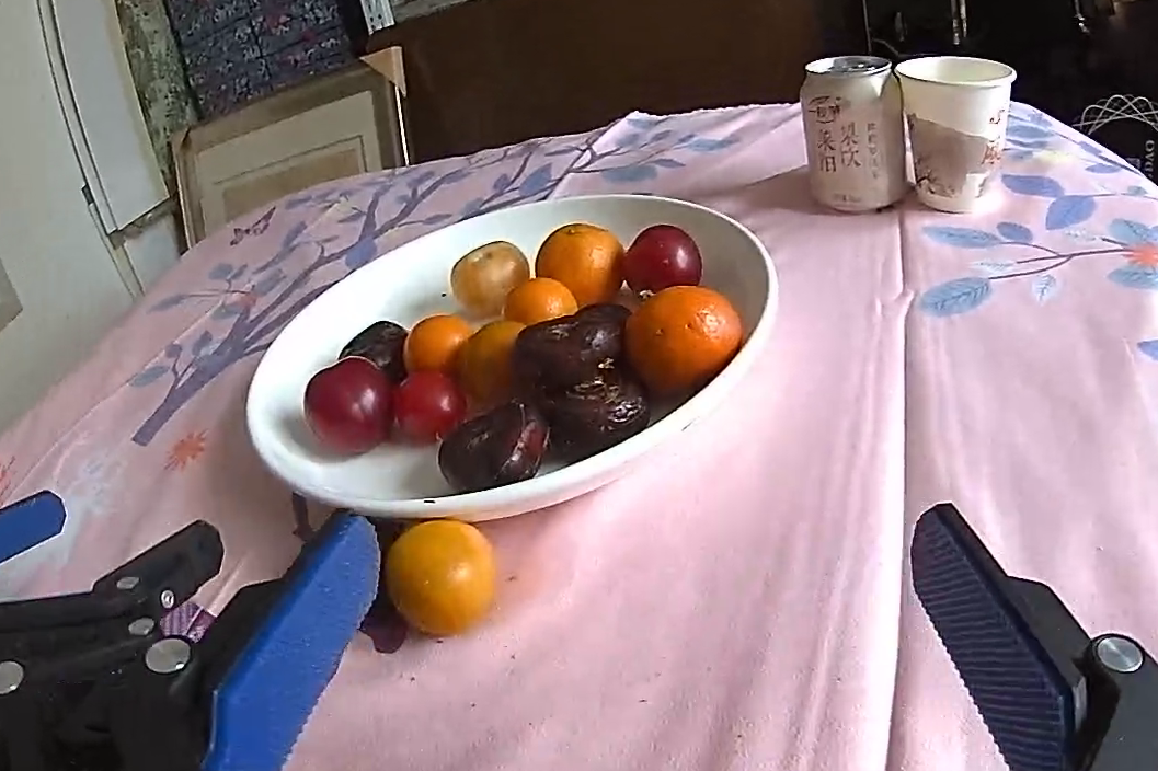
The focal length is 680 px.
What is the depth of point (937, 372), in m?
0.26
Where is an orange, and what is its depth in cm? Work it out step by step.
Position in the image: (683, 332)
Edge pixels: (636, 370), (727, 300)
Apparent size = √((727 - 636)² + (370 - 300)²) = 115 px
Physical size ≈ 4.3 cm
Distance from the camera = focal length · physical size / apparent size = 680 · 4.3 / 115 = 25.4 cm
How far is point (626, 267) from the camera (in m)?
0.33
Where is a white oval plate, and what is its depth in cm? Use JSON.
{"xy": [397, 480], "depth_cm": 25.6}
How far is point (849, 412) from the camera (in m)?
0.25
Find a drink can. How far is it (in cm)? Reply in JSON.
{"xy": [852, 114], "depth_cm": 37.0}
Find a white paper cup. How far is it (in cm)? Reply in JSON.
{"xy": [956, 100], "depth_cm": 33.1}
